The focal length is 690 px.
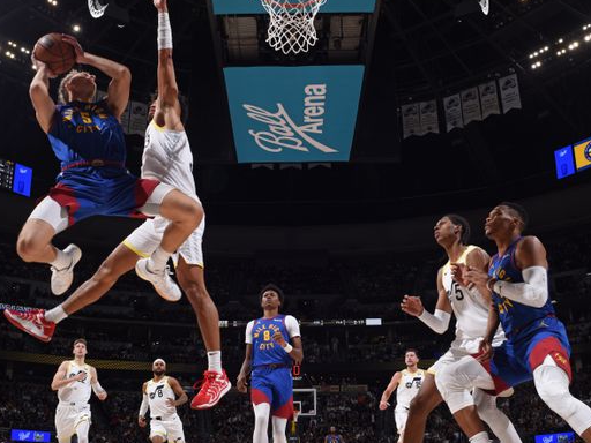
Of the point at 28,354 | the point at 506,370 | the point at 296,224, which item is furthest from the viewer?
the point at 296,224

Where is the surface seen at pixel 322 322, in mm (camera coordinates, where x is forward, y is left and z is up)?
(37174, -1457, -5443)

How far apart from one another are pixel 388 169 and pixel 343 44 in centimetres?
2283

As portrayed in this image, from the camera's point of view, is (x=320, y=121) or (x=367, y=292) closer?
(x=320, y=121)

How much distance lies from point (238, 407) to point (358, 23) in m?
24.5

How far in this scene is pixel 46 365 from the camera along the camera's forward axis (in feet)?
116

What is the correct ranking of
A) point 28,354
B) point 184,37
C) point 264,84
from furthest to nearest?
point 28,354 > point 184,37 > point 264,84

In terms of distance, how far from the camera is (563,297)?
3415 centimetres

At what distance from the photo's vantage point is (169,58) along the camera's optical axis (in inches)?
226

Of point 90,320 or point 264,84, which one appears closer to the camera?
point 264,84

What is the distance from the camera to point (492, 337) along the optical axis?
582 cm

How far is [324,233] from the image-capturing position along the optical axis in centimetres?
4016

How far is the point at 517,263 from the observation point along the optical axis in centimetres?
543

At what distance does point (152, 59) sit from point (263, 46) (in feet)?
43.6

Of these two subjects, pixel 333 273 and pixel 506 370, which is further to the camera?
pixel 333 273

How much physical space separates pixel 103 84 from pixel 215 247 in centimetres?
1344

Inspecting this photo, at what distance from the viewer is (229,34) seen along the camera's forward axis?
53.5 feet

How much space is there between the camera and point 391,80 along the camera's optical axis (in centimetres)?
1797

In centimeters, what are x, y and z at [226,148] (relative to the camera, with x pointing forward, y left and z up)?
(1809, 181, 193)

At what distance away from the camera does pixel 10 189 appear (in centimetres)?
3184

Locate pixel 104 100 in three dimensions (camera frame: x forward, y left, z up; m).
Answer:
(5.74, 1.60, 1.01)

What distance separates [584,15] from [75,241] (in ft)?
91.6

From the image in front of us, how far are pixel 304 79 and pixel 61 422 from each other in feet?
31.6
